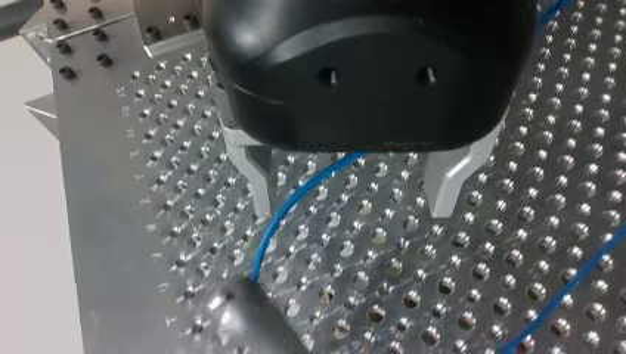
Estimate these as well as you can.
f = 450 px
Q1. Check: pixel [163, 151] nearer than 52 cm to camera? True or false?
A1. True.

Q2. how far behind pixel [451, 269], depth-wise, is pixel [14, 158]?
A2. Pixel [14, 158] is 9.9 cm farther back.

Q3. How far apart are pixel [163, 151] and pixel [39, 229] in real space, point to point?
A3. I get 10.1 cm.

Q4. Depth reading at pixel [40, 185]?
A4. Somewhere near 32.7 cm.

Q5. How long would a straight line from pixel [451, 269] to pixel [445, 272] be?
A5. ~0.4 cm

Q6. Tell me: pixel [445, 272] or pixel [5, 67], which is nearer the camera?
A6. It's pixel [445, 272].

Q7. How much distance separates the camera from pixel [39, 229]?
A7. Looks like 30.5 cm.

